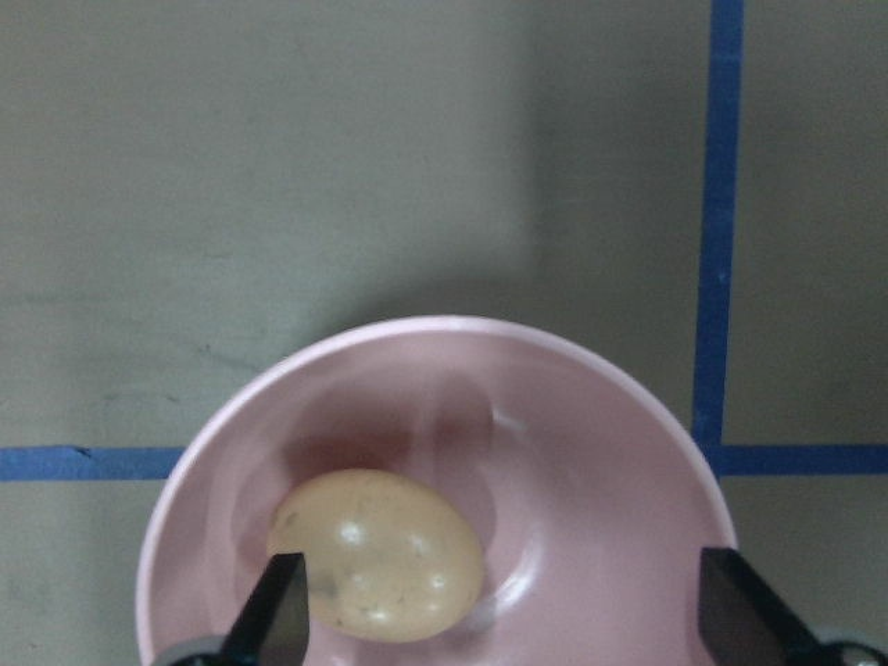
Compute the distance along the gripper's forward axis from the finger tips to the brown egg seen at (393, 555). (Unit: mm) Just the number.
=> 6
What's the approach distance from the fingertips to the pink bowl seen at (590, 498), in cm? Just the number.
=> 2.3
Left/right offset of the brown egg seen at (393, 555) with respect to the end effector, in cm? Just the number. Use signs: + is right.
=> -2.6
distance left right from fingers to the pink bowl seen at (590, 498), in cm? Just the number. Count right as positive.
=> 2.8
